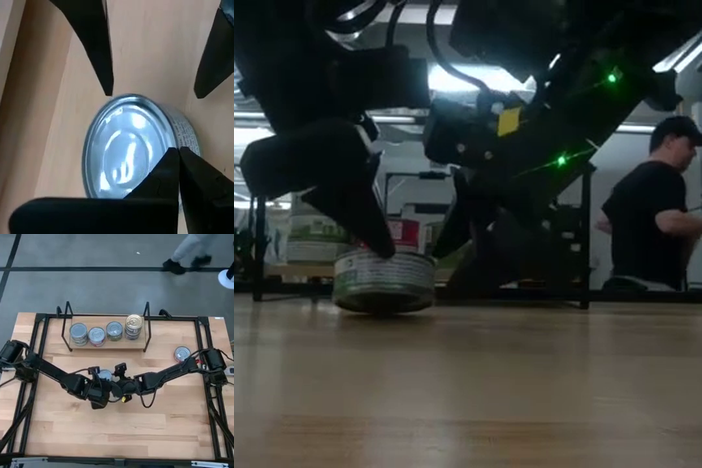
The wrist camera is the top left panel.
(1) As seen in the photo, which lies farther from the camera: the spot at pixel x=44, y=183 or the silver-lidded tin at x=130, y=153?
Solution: the spot at pixel x=44, y=183
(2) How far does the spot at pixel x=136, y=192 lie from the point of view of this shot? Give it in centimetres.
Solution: 6.0 centimetres
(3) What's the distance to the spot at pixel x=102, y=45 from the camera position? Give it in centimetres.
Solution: 9.0 centimetres
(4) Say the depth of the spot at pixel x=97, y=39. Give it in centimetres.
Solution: 8.7 centimetres
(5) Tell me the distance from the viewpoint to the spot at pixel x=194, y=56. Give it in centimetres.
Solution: 16.7 centimetres
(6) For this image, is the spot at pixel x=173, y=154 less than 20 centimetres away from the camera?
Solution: yes
